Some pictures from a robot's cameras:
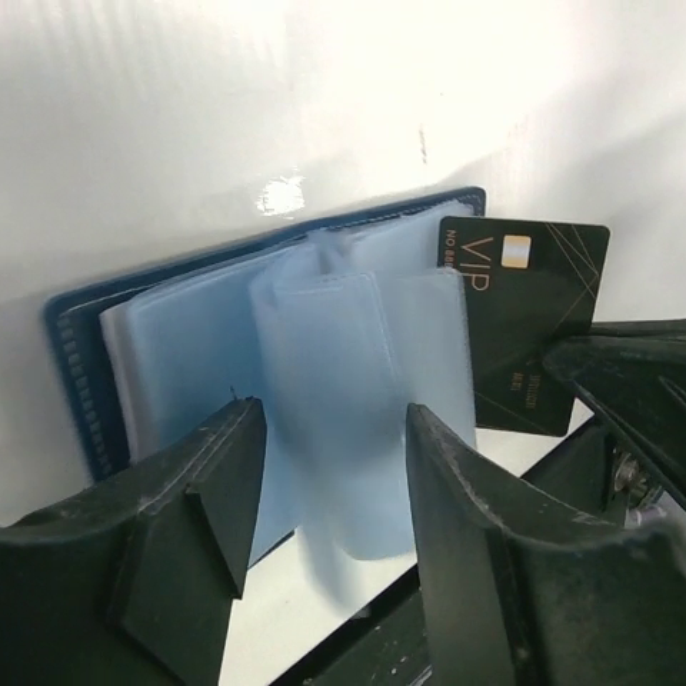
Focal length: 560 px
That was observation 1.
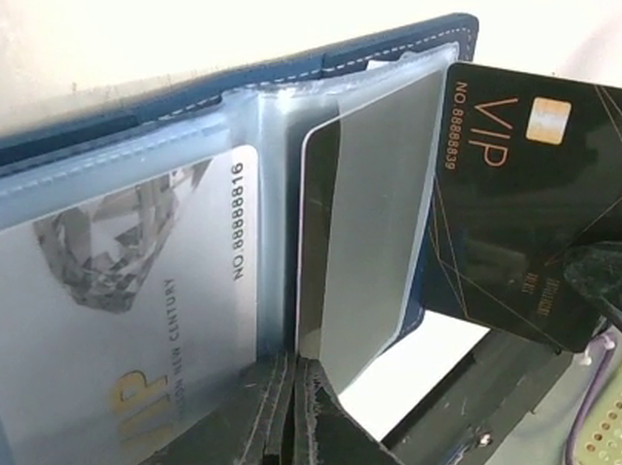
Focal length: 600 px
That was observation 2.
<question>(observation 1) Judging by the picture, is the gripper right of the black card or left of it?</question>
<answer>left</answer>
